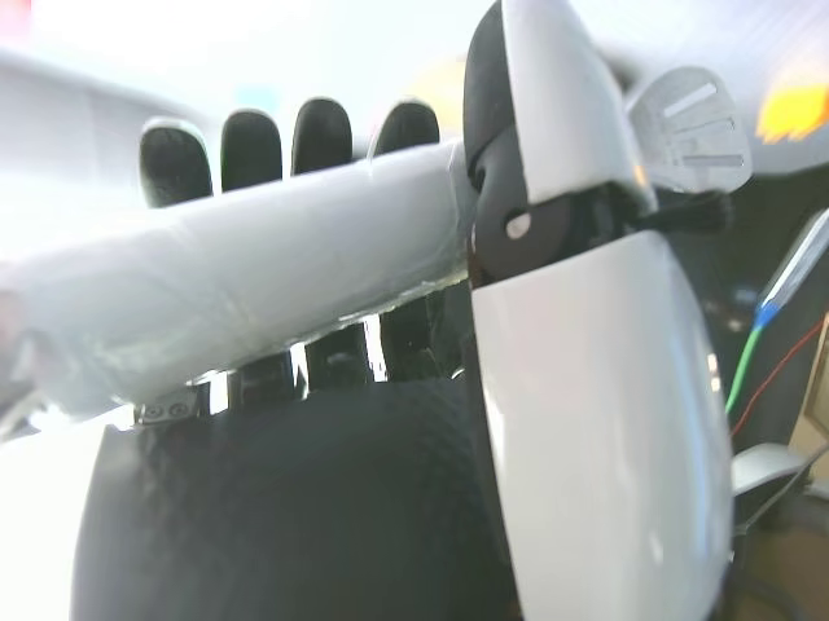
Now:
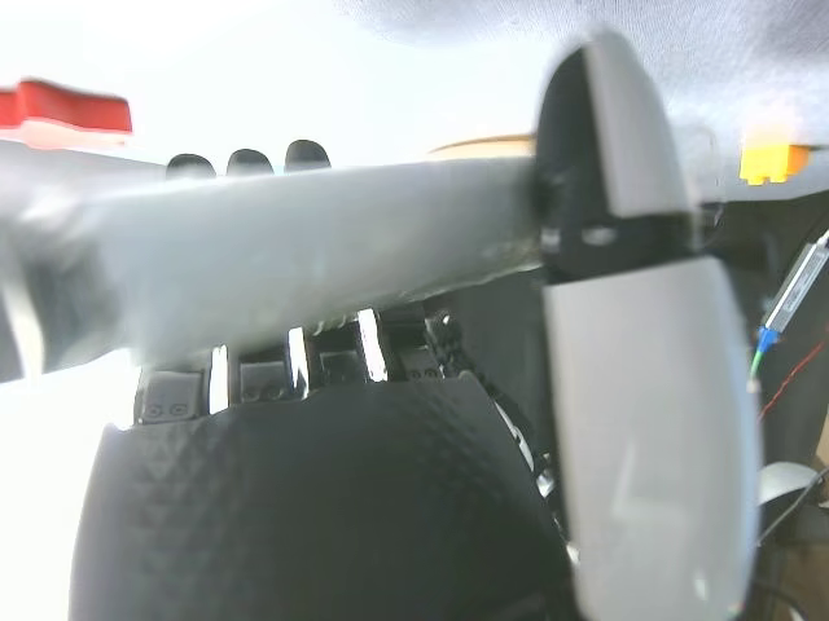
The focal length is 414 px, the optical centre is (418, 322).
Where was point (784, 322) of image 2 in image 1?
[786, 297]
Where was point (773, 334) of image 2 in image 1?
[773, 311]
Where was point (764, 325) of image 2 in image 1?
[766, 298]
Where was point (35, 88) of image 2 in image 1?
out of view
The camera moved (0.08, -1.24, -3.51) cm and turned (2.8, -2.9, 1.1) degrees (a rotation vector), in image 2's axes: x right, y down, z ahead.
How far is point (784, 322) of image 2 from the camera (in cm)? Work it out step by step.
Match in image 1: (786, 297)
Lens distortion: too large to triangulate
Depth by eye ≈ 34.8 cm
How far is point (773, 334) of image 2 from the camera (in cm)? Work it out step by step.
Match in image 1: (773, 311)
Lens distortion: too large to triangulate
Depth by eye ≈ 35.5 cm
